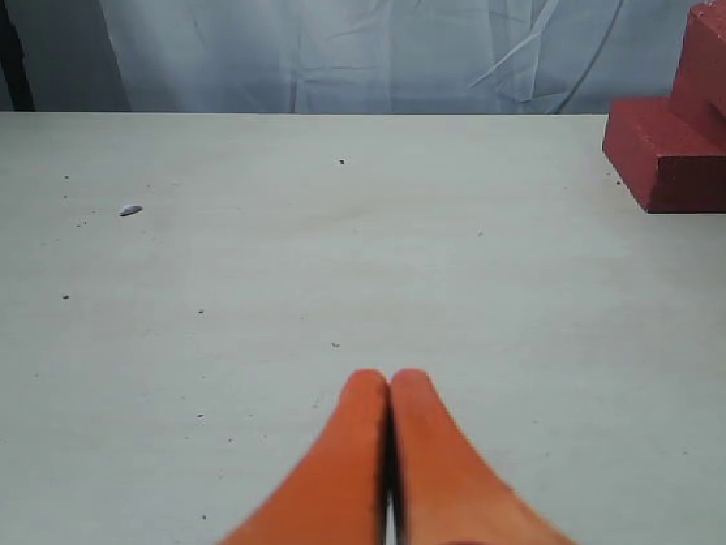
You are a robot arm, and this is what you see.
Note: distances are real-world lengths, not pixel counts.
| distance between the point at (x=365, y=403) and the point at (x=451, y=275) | 34.3 cm. |
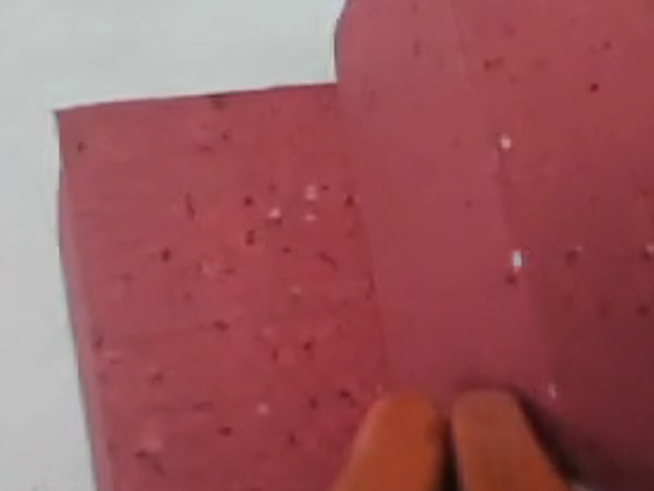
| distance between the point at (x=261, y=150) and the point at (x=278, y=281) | 2.0 cm. |
